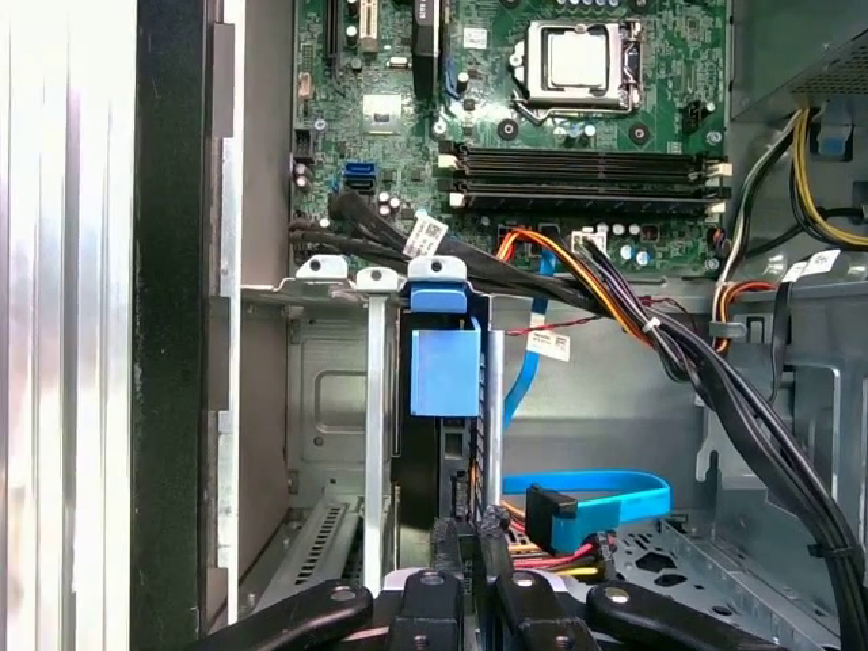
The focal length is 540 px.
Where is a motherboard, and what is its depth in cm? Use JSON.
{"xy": [567, 118], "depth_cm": 30.1}
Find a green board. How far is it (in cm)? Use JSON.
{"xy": [682, 33], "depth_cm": 30.2}
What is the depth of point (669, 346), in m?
0.244
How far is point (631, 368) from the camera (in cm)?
32.3
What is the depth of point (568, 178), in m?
0.296
